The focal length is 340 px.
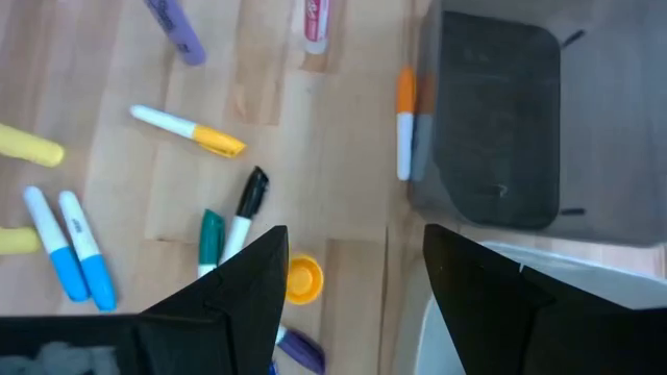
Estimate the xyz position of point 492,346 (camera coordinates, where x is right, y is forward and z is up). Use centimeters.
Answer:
(3.6, 7.6, -3.6)

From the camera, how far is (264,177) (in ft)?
0.805

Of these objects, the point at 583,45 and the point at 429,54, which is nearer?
the point at 429,54

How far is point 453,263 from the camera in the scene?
94mm

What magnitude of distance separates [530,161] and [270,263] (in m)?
0.260

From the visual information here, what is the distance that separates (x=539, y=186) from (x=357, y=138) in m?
0.150

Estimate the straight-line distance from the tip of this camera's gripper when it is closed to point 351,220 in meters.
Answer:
0.145

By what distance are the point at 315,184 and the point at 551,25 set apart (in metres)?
0.241

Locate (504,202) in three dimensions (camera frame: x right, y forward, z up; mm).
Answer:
(136, 265, -13)

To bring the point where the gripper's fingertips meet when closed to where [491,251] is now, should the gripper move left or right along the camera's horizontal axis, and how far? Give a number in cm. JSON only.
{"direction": "right", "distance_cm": 3.1}

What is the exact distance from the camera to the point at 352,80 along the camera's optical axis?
0.271 meters

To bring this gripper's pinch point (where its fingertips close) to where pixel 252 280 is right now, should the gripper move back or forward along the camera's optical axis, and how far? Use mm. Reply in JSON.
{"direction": "back", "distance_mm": 38}

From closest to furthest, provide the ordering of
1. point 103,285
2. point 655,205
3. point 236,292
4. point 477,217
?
1. point 236,292
2. point 655,205
3. point 103,285
4. point 477,217

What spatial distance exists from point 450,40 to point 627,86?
0.127 meters

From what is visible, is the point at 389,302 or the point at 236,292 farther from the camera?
the point at 389,302

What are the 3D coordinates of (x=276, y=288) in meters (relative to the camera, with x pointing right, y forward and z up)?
(-0.015, 0.090, -0.027)

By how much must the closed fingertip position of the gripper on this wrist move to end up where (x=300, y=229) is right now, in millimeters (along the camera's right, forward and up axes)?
(-33, 141, -13)

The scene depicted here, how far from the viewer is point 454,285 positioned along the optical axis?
0.305ft

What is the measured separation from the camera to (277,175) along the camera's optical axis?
25.4cm

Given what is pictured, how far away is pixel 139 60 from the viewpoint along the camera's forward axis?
0.258m

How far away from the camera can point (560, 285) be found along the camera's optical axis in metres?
0.069

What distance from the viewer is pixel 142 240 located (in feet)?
0.785

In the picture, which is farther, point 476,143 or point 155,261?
point 476,143

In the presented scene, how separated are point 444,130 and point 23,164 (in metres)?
0.312

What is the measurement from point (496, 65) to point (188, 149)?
0.842 feet

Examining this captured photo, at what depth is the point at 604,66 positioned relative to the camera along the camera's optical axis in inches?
9.76

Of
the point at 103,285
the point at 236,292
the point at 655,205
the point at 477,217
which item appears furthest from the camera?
the point at 477,217
